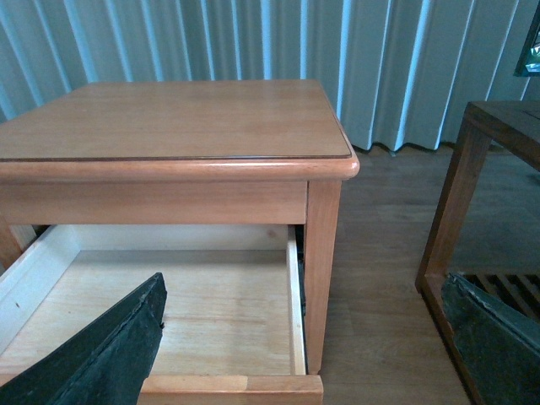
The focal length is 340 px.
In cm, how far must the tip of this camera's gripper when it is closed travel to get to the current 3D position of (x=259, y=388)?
16.0

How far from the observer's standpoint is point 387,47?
137.2 cm

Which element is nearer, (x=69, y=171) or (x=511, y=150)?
(x=69, y=171)

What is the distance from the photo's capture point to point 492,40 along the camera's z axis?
4.194 feet

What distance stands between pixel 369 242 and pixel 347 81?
77.7 cm

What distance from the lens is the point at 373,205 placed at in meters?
1.208

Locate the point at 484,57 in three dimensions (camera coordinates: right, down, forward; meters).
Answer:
(0.849, -0.591, 1.320)

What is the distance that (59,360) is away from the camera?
2.48 inches

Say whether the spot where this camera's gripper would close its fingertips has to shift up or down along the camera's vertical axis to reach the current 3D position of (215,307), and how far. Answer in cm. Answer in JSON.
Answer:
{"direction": "down", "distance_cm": 10.9}

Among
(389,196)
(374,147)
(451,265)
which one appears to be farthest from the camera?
(374,147)

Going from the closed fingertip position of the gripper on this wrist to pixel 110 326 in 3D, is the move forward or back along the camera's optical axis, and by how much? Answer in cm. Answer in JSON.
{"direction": "back", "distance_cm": 2.7}

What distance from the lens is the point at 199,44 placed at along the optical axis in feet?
4.468

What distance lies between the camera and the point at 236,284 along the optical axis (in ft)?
1.542

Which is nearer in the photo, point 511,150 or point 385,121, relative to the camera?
point 511,150

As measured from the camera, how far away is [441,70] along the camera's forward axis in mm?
1353

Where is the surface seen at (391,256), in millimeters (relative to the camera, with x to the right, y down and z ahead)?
(346, 145, 959)

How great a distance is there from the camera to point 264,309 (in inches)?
17.08

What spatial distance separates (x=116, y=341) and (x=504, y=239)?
1244 mm

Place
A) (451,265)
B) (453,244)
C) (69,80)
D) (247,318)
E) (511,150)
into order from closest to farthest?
(247,318) → (511,150) → (453,244) → (451,265) → (69,80)

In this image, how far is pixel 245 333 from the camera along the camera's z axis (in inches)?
15.89

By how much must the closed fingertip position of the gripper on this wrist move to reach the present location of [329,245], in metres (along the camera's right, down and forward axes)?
(0.067, 0.028, 0.328)

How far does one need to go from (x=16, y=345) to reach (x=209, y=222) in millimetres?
271

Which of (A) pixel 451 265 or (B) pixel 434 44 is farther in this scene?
(B) pixel 434 44

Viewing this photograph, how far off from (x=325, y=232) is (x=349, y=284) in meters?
0.501

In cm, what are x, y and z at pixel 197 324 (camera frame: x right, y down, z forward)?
(-9.1, 14.7, 41.7)

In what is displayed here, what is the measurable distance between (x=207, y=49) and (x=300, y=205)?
1210 millimetres

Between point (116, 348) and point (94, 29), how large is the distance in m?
1.593
